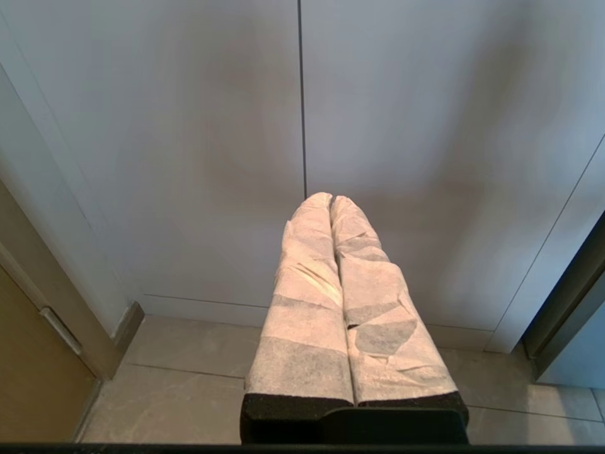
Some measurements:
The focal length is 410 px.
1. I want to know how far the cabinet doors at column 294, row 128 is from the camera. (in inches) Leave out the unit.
28
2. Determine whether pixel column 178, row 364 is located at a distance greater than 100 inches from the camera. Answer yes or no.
No.
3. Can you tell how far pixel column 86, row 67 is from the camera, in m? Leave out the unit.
0.65
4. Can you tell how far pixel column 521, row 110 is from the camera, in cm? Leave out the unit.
63
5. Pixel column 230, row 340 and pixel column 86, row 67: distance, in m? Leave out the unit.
0.77
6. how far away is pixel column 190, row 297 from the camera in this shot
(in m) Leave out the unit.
1.11
